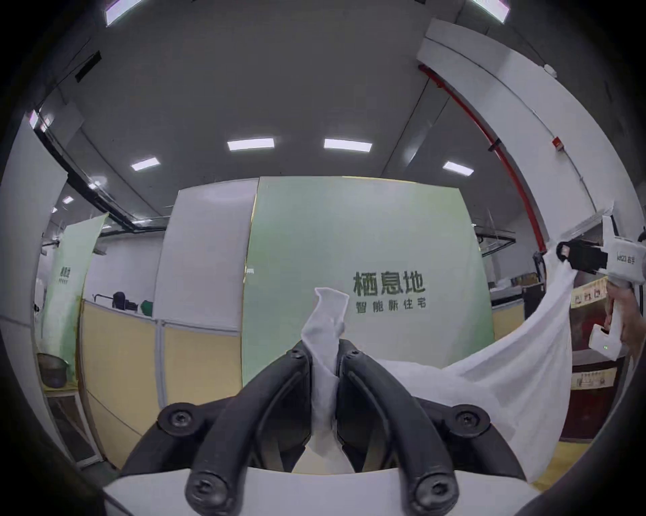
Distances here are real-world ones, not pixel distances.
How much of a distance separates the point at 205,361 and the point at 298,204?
757mm

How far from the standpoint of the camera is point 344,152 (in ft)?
14.685

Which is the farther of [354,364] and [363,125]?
[363,125]

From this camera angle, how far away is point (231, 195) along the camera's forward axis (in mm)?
827

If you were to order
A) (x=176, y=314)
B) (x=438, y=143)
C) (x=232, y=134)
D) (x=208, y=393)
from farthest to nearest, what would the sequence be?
1. (x=232, y=134)
2. (x=438, y=143)
3. (x=176, y=314)
4. (x=208, y=393)

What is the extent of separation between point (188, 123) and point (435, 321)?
17.641ft

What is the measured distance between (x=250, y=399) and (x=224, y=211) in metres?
0.904

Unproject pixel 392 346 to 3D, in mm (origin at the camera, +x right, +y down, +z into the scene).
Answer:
(255, 326, 634)

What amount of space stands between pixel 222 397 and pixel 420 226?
1103 mm

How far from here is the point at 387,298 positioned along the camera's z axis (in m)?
0.698

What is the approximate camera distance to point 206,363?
1.847 feet

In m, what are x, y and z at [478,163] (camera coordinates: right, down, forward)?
(3.933, -2.438, 3.408)

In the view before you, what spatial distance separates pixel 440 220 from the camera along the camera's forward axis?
2.759 ft

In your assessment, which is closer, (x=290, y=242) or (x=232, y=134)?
(x=290, y=242)

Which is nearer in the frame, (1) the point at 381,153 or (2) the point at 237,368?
(2) the point at 237,368

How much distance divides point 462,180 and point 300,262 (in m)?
5.737

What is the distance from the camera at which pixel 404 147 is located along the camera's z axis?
12.503 ft

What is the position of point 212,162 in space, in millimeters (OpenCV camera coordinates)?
(-3045, -2663, 4283)

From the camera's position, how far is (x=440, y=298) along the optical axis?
70.7 cm

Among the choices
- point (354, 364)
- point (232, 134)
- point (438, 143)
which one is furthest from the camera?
point (232, 134)

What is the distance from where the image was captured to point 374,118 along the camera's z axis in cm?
341.8

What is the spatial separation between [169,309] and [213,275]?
27.2cm

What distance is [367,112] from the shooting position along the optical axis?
128.82 inches
